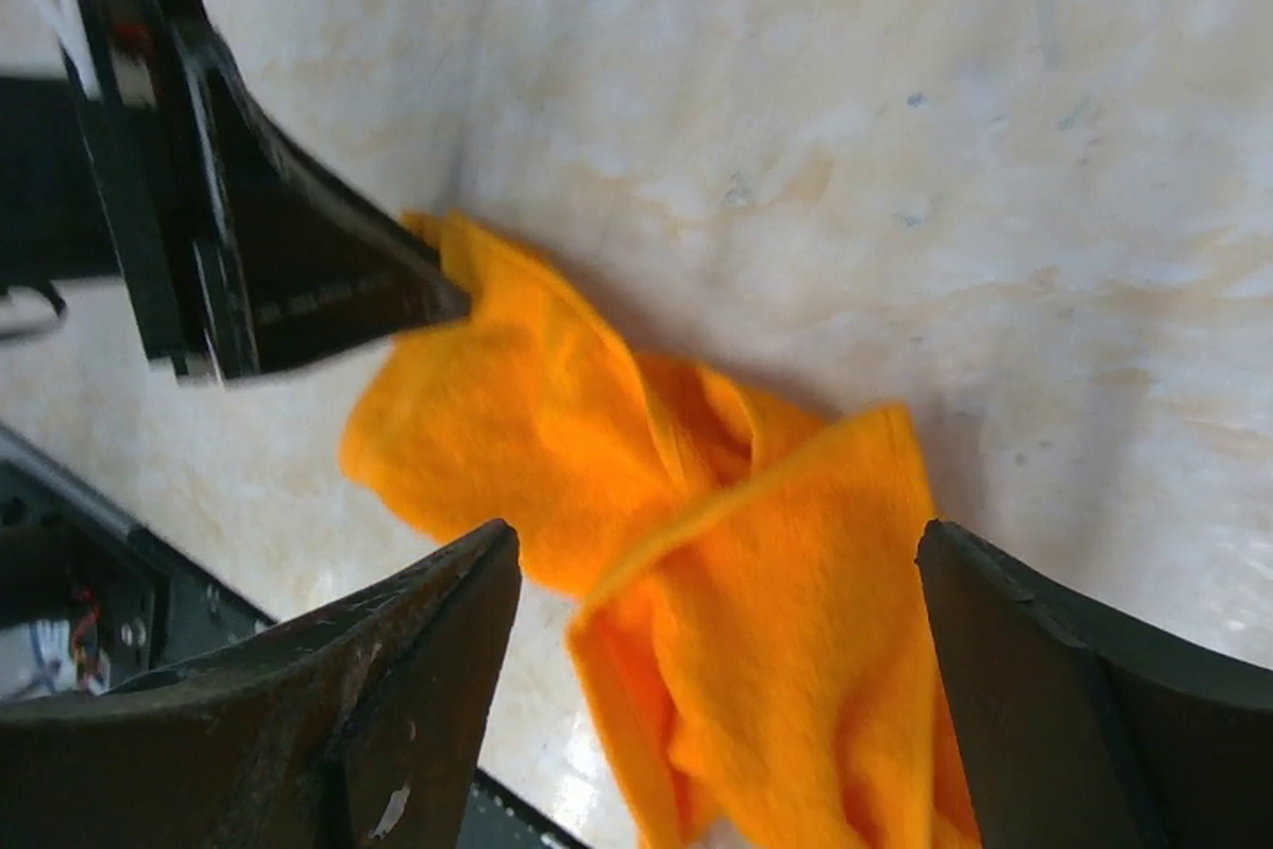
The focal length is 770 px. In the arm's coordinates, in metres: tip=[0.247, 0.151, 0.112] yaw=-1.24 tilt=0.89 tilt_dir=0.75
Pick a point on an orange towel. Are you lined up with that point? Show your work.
Orange towel: pixel (720, 513)
Going straight down, the gripper lands at: (849, 482)
Gap right in the picture ~ -0.034 m
Gap up in the picture ~ -0.009 m
Picture right, in the arm's axes = (cos(yaw), sin(yaw)) = (cos(-1.24), sin(-1.24)) = (0.325, -0.946)
Picture up, in the arm's axes = (-sin(yaw), cos(yaw)) = (0.946, 0.325)
Move = gap right * picture right + gap up * picture up = -0.034 * (0.325, -0.946) + (-0.009) * (0.946, 0.325) = (-0.020, 0.029) m
Goal = tip + move = (0.247, 0.151) + (-0.020, 0.029) = (0.227, 0.180) m
Distance to move = sqrt((-0.020)**2 + 0.029**2) = 0.035 m
Lined up (within 0.02 m)? 0.035 >= 0.02, so no
